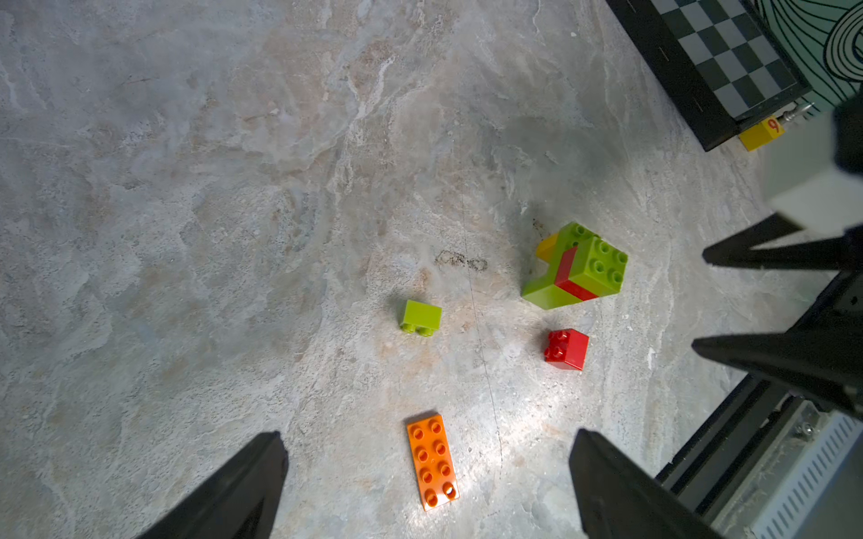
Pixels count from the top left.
**Check this for me: is the orange brick at (427,435) wider than 1 cm? Reply YES or NO.**
YES

**In this photo, which way must the orange brick at (427,435) travel vertically to reach the lime green brick at (420,319): up or down?**
up

